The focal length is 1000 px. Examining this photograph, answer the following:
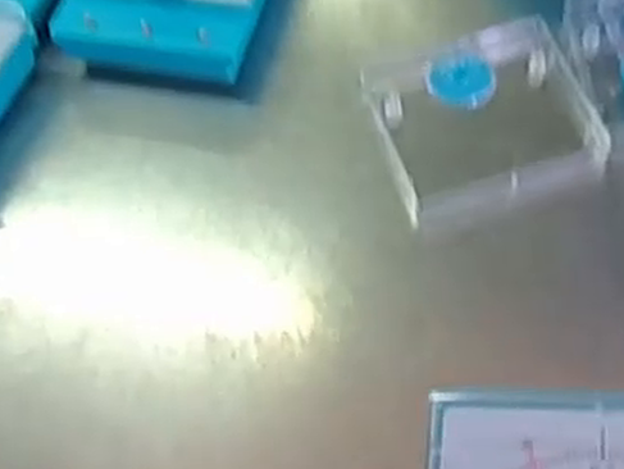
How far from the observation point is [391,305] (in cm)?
44.3

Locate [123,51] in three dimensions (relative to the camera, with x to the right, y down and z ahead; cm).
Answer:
(-9.3, -9.1, 50.2)

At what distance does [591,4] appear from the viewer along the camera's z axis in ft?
1.658

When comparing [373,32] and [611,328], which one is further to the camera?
[373,32]

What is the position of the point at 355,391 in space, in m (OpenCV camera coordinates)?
(0.019, 0.066, 0.428)

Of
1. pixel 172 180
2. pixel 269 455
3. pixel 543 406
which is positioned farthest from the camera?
pixel 172 180

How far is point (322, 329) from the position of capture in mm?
441

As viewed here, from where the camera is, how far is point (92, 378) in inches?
17.20

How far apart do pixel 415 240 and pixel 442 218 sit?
0.018 m

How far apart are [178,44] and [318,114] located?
7.7cm

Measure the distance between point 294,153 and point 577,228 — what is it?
142mm

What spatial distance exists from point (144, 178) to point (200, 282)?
6.6 centimetres

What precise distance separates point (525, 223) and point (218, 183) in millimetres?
148

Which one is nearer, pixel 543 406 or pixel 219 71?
pixel 543 406

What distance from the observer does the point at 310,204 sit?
1.569 ft

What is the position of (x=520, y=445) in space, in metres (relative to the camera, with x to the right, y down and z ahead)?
(0.060, 0.061, 0.289)

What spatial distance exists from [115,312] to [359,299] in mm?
107

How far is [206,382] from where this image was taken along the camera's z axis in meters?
0.432

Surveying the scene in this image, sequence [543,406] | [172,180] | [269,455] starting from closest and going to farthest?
[543,406]
[269,455]
[172,180]

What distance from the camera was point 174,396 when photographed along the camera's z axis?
1.408 ft

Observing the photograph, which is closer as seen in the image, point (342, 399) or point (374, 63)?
point (342, 399)

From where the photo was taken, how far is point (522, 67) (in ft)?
1.640

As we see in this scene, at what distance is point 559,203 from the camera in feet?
1.513
